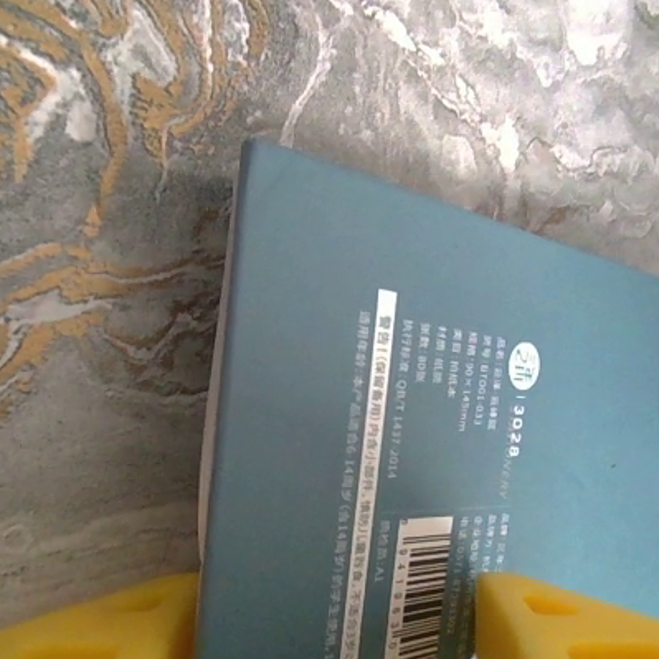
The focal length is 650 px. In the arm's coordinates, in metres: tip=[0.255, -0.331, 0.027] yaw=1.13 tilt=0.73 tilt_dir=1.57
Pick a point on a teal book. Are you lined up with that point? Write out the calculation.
Teal book: at (491, 448)
Spot straight below the gripper: (342, 609)
Error right in the picture ≈ 0.018 m
Error up in the picture ≈ 0.023 m
Picture right, in the arm's axes = (cos(yaw), sin(yaw)) = (cos(1.13), sin(1.13)) = (0.427, 0.904)
Picture up, in the arm's axes = (-sin(yaw), cos(yaw)) = (-0.904, 0.427)
Move = error right × picture right + error up × picture up = 0.018 × (0.427, 0.904) + 0.023 × (-0.904, 0.427) = (-0.013, 0.026) m
New position = tip + move = (0.255, -0.331) + (-0.013, 0.026) = (0.242, -0.305) m
Length of the move = √((-0.013)² + 0.026²) = 0.029 m
Lined up (within 0.02 m)? 0.029 ≥ 0.02, so no
